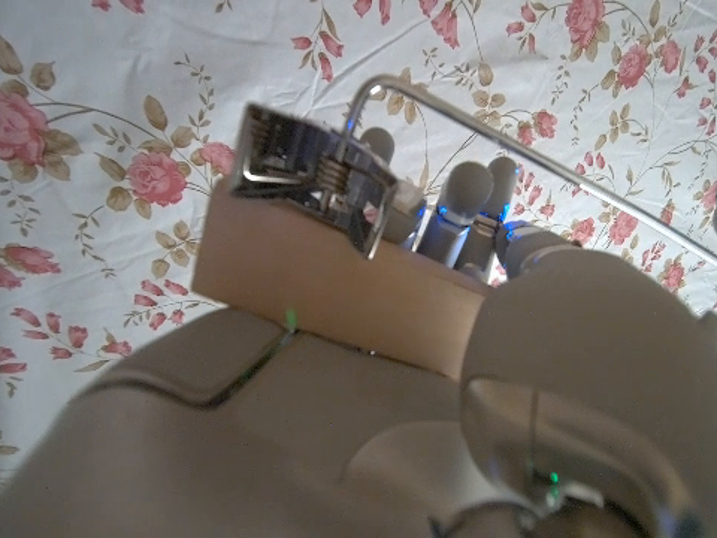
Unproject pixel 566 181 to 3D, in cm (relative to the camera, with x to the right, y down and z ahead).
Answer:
(31.0, -12.0, 45.4)

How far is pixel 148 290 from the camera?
41.8 centimetres

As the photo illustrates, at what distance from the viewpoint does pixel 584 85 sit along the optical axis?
40.4 centimetres

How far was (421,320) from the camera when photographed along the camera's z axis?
0.311 ft

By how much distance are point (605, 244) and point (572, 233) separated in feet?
0.270

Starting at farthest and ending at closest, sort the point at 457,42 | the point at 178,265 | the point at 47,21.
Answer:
the point at 178,265, the point at 457,42, the point at 47,21

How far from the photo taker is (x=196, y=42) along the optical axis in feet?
1.084

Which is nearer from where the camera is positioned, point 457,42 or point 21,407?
point 457,42

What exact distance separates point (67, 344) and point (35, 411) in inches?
3.92

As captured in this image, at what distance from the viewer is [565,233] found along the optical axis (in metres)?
0.494

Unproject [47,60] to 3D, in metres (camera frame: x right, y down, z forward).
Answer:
(-0.249, -0.156, 0.321)

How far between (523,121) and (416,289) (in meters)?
0.417

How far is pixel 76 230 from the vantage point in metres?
0.379

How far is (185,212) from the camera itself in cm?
39.0

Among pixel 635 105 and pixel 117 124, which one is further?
pixel 635 105

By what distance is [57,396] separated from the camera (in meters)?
0.453

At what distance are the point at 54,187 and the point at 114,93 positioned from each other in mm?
101
